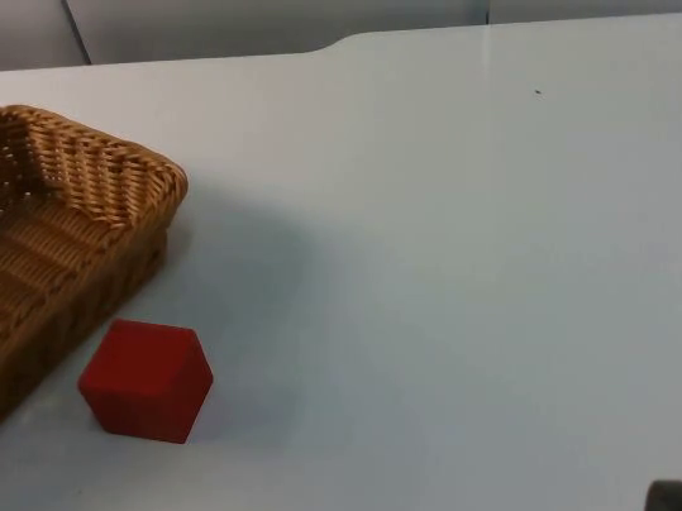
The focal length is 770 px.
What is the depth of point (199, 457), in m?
0.445
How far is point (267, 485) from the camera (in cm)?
43.1
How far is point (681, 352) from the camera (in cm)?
47.8
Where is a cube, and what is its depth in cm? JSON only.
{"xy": [147, 380], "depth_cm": 42.0}
